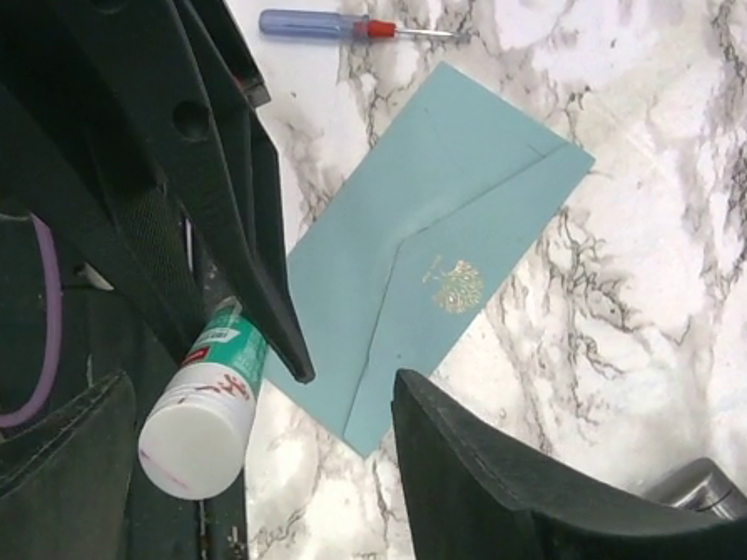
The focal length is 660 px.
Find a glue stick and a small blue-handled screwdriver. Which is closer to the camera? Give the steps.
Glue stick: at (196, 430), depth ≈ 13.0 cm
Small blue-handled screwdriver: at (278, 20), depth ≈ 41.3 cm
Compare the depths: 13.0 < 41.3
Closer: glue stick
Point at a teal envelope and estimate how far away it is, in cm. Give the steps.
Location: (463, 179)
Endpoints: (295, 400), (517, 111)
Span in pixels = √((517 - 295)² + (400 - 111)²) = 364 px
Actual span ≈ 21.9 cm
Depth = focal length · actual span / span in pixels = 660 · 21.9 / 364 = 39.7 cm
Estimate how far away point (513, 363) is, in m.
0.37
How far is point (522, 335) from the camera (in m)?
0.38
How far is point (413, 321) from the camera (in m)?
0.38
